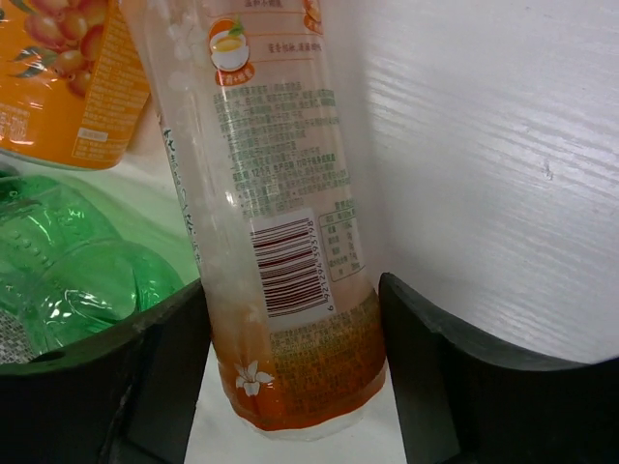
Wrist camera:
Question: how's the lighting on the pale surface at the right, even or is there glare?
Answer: soft glare, a bit uneven

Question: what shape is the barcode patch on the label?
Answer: roughly rectangular

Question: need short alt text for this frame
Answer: A gripper's black fingers around a labelled plastic bottle, with a green bottle and an orange can nearby.

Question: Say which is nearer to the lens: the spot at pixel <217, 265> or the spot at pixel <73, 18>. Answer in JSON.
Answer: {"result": "spot at pixel <217, 265>"}

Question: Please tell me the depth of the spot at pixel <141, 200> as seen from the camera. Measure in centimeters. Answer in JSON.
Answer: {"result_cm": 20}

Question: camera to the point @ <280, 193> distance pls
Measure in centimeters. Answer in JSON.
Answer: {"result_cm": 11}

